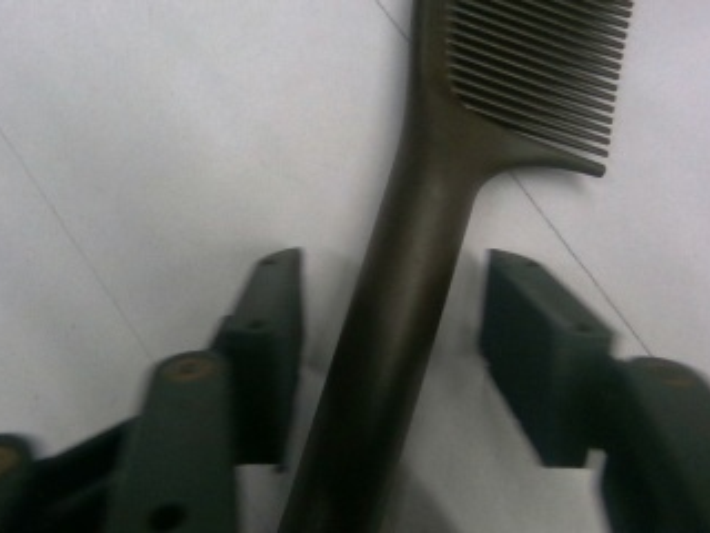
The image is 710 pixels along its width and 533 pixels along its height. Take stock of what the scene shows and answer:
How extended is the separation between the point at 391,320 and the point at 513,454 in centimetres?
4.4

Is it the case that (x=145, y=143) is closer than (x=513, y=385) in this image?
No

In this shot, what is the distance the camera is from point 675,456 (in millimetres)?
52

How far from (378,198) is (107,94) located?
70mm

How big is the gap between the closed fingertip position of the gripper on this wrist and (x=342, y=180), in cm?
2.9

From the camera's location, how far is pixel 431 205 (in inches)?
3.88

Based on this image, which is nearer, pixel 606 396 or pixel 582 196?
pixel 606 396

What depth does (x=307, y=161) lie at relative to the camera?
0.375ft

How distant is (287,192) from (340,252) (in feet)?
0.062

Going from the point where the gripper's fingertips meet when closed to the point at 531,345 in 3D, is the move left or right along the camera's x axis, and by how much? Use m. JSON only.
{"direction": "right", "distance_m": 0.020}

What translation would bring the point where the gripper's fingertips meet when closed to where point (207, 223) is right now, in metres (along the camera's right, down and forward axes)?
(-0.042, -0.017, 0.001)

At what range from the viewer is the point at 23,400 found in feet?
0.361

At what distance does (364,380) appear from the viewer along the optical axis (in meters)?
0.095

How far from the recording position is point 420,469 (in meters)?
0.109

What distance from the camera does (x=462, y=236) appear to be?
103 mm

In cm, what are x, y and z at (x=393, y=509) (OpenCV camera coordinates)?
(0.9, 5.5, 10.8)

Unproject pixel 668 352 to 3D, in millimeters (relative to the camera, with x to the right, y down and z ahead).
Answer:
(72, 20, 110)

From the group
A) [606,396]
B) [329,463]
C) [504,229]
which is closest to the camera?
[606,396]

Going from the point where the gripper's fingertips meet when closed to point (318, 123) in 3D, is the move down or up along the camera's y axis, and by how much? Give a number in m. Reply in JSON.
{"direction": "up", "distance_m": 0.041}

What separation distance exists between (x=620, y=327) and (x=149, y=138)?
0.390 feet

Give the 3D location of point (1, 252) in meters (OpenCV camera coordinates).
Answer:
(-0.084, -0.003, 0.113)

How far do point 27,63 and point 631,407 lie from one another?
14.5cm

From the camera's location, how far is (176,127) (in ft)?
0.377

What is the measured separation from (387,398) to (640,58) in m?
0.101

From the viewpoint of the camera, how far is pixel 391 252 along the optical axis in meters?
0.099

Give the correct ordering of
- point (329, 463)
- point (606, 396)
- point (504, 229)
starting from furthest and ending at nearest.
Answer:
point (504, 229) > point (329, 463) > point (606, 396)

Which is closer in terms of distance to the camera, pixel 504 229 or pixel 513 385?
pixel 513 385
